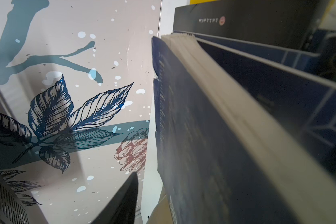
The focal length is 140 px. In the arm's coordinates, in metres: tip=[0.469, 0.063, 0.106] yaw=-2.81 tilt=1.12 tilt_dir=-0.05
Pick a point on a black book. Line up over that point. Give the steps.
Black book: pixel (256, 17)
Spot straight below the gripper: (228, 159)
Error right in the picture: about 0.017 m
Error up in the picture: about 0.103 m
Picture right, in the arm's axes = (cos(yaw), sin(yaw)) = (cos(-2.81), sin(-2.81)) = (-0.946, -0.326)
Picture up, in the arm's axes = (-sin(yaw), cos(yaw)) = (0.326, -0.946)
Move = error right * picture right + error up * picture up = 0.017 * (-0.946, -0.326) + 0.103 * (0.326, -0.946) = (0.017, -0.103) m
Goal = tip + move = (0.469, 0.063) + (0.017, -0.103) = (0.486, -0.040) m
Distance to move = sqrt(0.017^2 + (-0.103)^2) = 0.104 m
Lined up before the move (within 0.02 m)? 0.104 >= 0.02, so no
